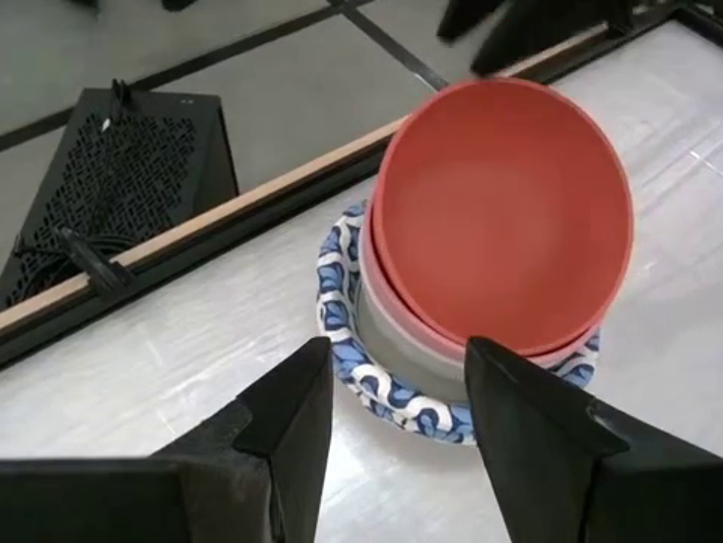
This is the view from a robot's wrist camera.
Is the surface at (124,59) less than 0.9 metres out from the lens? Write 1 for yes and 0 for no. 0
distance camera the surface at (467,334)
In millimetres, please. 271 millimetres
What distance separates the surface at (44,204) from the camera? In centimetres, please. 69.9 centimetres
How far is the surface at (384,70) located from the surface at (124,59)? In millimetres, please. 896 millimetres
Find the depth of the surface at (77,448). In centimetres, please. 30.0 centimetres
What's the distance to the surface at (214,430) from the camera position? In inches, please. 2.6 inches
